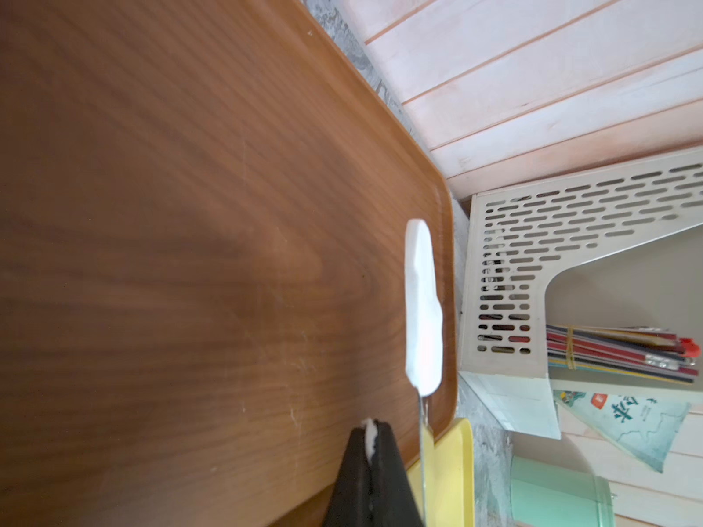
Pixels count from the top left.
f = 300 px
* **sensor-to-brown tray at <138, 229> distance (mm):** 93
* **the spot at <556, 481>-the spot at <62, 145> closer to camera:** spot at <62, 145>
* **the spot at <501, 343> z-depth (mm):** 309
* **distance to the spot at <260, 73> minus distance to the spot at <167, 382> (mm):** 40
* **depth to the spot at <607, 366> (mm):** 258
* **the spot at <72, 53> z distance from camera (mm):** 85
